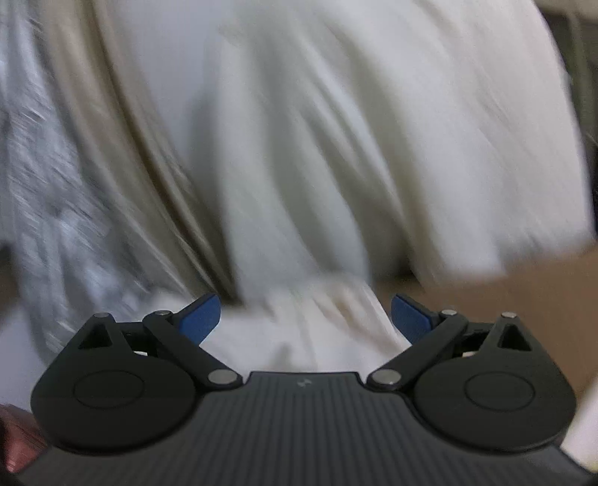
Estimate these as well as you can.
Give me the direct distance from pixel column 84, row 104 to pixel column 159, row 80. Use meters. Reply in plain English. -> I get 0.314 m.
In three-dimensional space, how far apart are pixel column 139, row 181 and pixel column 533, row 222 (meters)? Reply in plain English. -> approx 0.954 m
What's the z-distance of pixel column 159, row 80 from the camera (meters)? Reply in plain English. -> I'd say 0.739 m.
Depth reading at pixel column 276, row 327 (meters)? Reply in plain English. -> It's about 0.334 m away.
